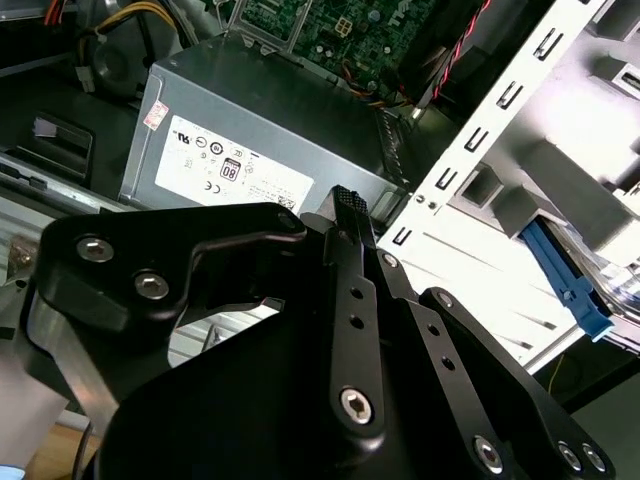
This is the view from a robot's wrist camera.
In the actual world, the disk at column 567, row 282 is how far from pixel column 152, row 291? Use millimeters.
305 mm
Find the distance between pixel column 97, row 252 and the camera. Use millimeters.
73 mm
Depth ordering question: pixel column 152, row 291 in front of the disk at column 567, row 282 relative to the camera? Reply YES or NO.
YES
Along the viewing direction, how far away is pixel column 153, row 278? Use millimeters.
74 mm
Please report the distance between the lens and pixel column 213, row 45. Use millimeters.
248 mm
what depth is pixel column 88, row 169 at
Use millimeters.
217 mm
For pixel column 83, row 91 and pixel column 582, row 361, whose distance to the camera is larger?
Pixel column 582, row 361
